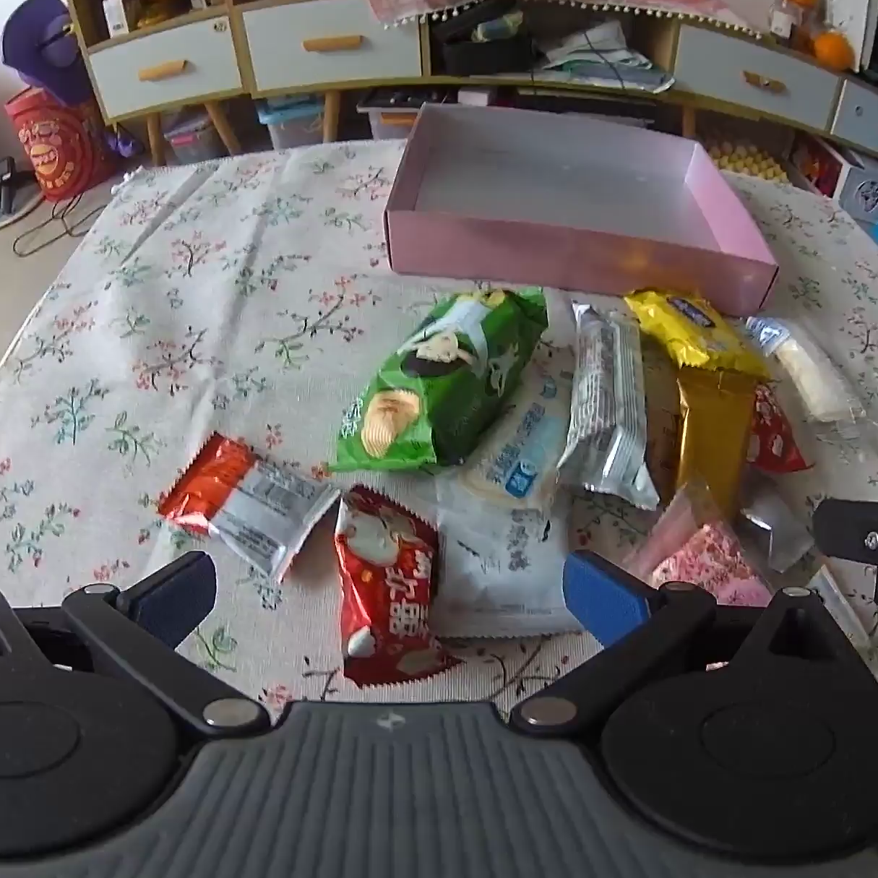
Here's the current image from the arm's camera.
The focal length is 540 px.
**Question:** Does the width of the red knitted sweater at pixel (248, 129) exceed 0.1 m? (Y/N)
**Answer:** not visible

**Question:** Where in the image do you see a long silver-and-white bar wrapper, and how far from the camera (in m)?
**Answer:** (607, 402), 0.20 m

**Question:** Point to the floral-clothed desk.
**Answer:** (162, 315)

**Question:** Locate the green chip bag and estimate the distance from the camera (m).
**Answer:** (452, 380), 0.21 m

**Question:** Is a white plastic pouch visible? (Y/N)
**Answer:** Y

